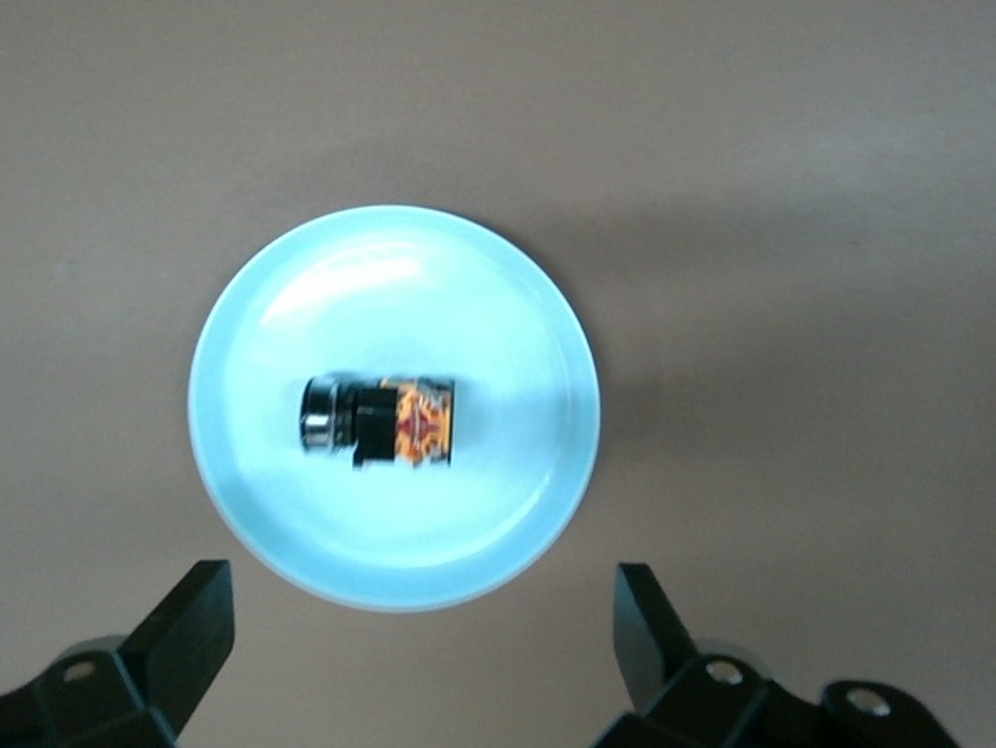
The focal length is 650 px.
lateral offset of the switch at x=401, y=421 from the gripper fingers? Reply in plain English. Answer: Around 0.7 inches to the left.
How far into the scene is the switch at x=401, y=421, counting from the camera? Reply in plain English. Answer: Roughly 11.1 inches.
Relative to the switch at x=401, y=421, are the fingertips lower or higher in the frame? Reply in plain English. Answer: In the frame, the fingertips appear lower than the switch at x=401, y=421.
